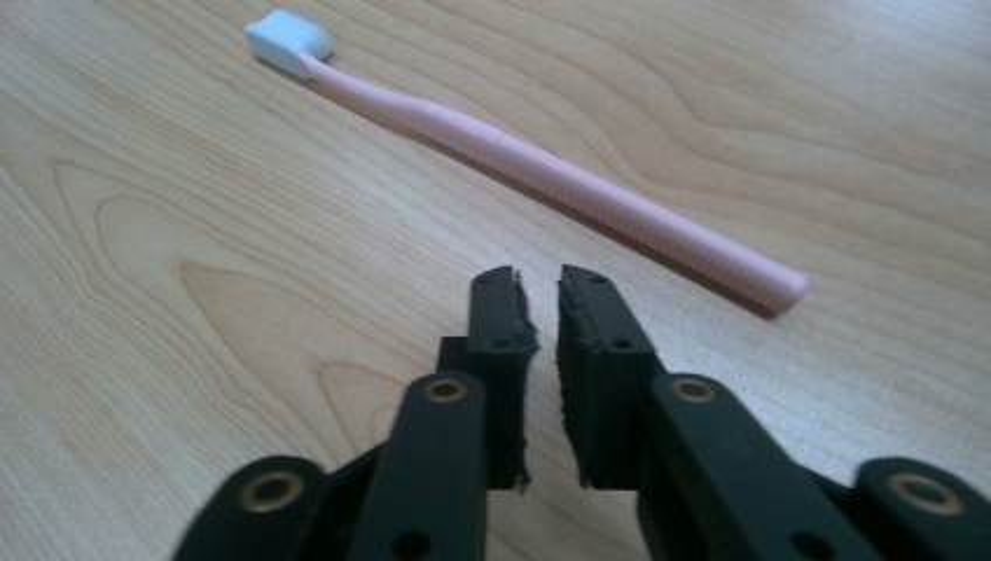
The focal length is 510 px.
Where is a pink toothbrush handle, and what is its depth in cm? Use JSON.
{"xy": [772, 286], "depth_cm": 12.1}
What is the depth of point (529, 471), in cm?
12.1
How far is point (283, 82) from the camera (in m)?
0.17
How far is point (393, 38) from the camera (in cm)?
17.5
